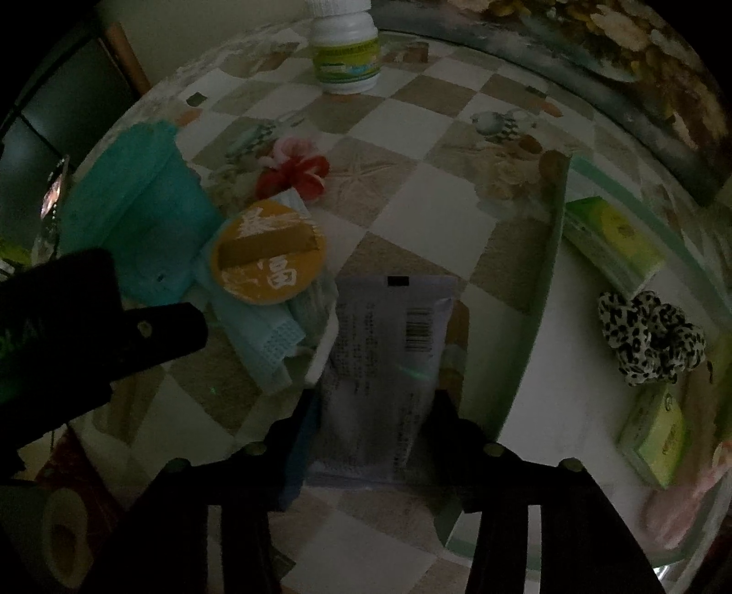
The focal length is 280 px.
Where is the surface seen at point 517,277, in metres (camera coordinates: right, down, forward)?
(0.081, -0.024, 0.140)

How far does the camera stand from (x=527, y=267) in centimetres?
14.1

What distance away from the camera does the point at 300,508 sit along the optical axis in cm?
11.5

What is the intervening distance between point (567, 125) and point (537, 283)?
0.200 meters

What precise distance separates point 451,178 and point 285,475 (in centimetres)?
17.9

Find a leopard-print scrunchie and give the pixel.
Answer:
[650, 334]

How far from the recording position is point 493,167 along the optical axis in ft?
0.525

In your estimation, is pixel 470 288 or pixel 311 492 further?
pixel 470 288

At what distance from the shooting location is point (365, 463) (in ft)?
0.354

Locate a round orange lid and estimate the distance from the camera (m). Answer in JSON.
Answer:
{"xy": [268, 251], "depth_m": 0.112}

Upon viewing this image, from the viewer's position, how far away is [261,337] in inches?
4.54

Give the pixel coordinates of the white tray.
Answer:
(540,274)

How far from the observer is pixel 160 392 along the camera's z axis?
134 millimetres

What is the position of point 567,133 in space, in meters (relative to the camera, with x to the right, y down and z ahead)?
(0.185, -0.176, 0.169)

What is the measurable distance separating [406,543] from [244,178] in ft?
0.818

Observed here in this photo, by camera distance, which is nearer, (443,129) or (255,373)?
(255,373)

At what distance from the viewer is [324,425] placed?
115 mm

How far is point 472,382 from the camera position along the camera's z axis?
0.421 ft

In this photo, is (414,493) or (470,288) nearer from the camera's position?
(414,493)

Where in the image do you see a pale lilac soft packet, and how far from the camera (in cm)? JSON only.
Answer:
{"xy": [384, 366], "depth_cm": 11.4}

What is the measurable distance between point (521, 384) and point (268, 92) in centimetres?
33.0

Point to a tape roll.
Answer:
[60, 535]

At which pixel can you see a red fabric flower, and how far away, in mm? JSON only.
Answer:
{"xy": [298, 174], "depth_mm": 144}
